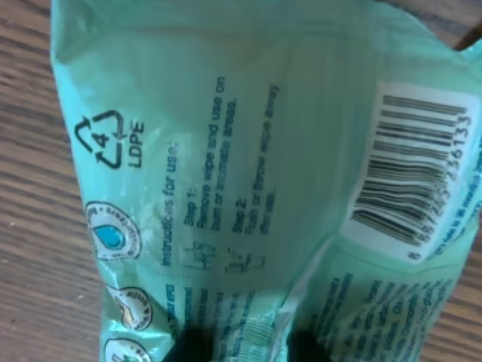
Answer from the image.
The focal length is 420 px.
Operator: Setting something down next to the white barcode label seen at x=420, y=150 but not between the white barcode label seen at x=420, y=150 and the teal packet seen at x=299, y=142, which side of the white barcode label seen at x=420, y=150 should it go, right or left?
Robot: Right.
Operator: If you swept your gaze across the photo from one side edge to the other, which edge, left or right, should you start from to reach the white barcode label seen at x=420, y=150 as late as possible?
Robot: Left.
